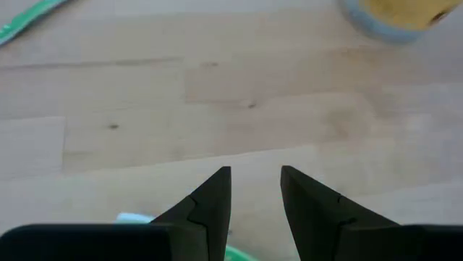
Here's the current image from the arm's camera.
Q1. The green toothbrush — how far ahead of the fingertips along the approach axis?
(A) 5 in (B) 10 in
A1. A

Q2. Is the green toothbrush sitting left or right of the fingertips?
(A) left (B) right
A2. A

